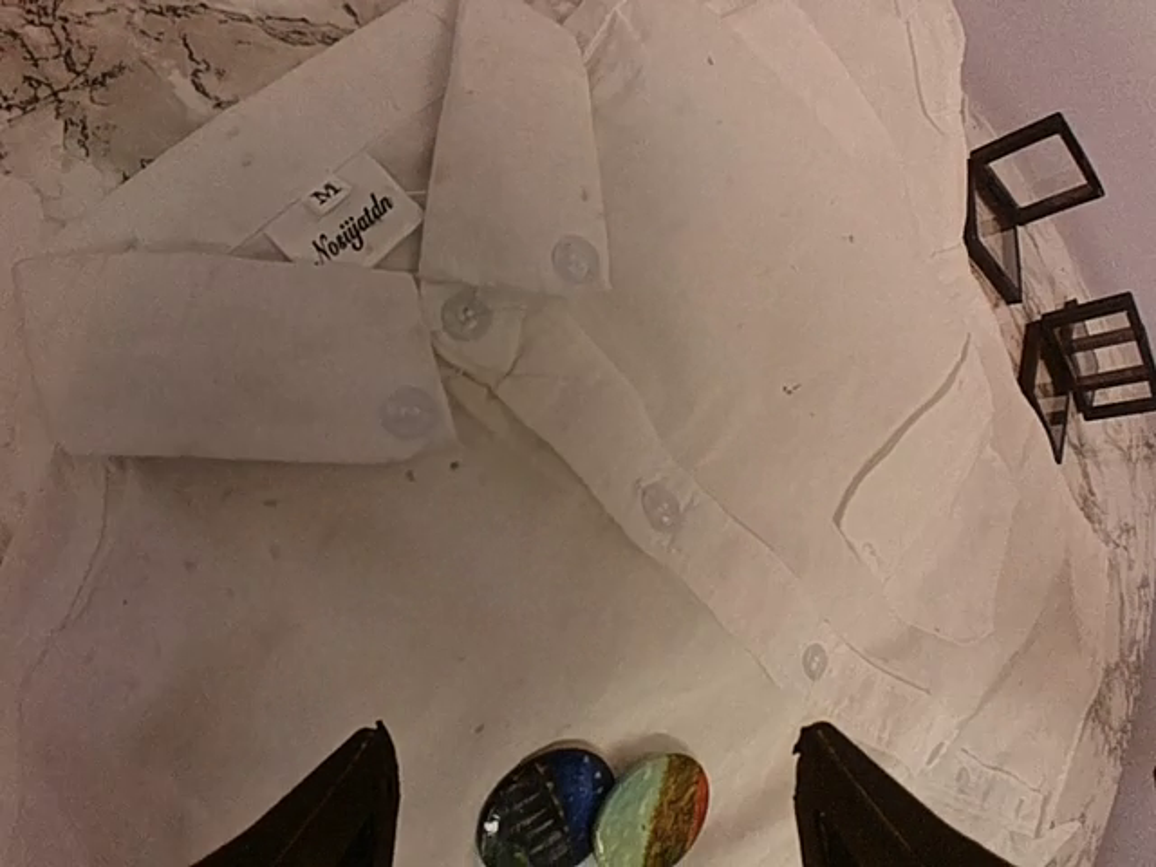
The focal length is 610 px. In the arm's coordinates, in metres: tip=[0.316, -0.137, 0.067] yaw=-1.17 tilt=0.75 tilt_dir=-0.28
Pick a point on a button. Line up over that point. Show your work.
Button: at (652, 817)
Going straight down, the gripper lands at: (481, 686)
Gap right in the image ≈ 0.048 m
Gap up in the image ≈ -0.048 m
Image right, in the arm's axes = (cos(yaw), sin(yaw)) = (cos(-1.17), sin(-1.17)) = (0.390, -0.921)
Image up, in the arm's axes = (-sin(yaw), cos(yaw)) = (0.921, 0.390)
Move = gap right · image right + gap up · image up = 0.048 · (0.390, -0.921) + (-0.048) · (0.921, 0.390) = (-0.025, -0.063) m
Goal = tip + move = (0.316, -0.137) + (-0.025, -0.063) = (0.291, -0.200) m
Length of the move = √((-0.025)² + (-0.063)²) = 0.068 m
Already lined up (within 0.02 m)? 0.068 ≥ 0.02, so no
